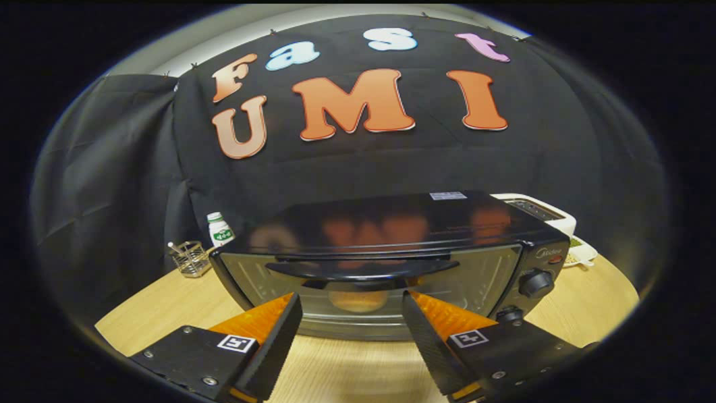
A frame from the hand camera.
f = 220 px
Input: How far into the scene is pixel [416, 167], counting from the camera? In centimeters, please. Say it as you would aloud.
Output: sixty-six centimetres
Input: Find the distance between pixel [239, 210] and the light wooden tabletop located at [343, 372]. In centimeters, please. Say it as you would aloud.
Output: eighty-three centimetres
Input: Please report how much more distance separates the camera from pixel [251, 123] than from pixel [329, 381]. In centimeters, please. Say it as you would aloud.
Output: fifty-two centimetres
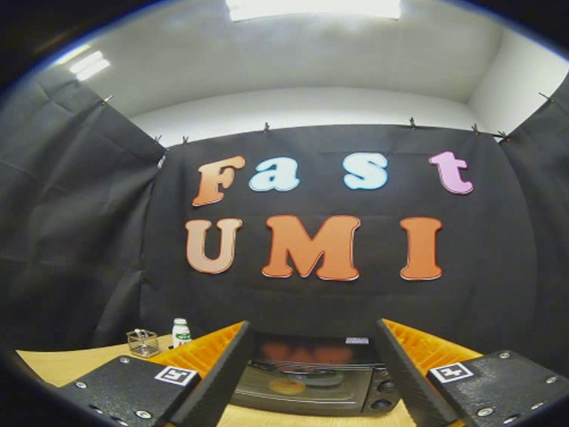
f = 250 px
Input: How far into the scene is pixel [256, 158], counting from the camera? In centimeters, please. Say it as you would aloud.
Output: one hundred thirteen centimetres
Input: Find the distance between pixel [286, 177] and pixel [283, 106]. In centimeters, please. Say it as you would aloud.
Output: one hundred fifty-two centimetres
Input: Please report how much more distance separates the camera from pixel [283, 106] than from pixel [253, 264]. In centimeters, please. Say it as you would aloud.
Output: one hundred twenty-four centimetres
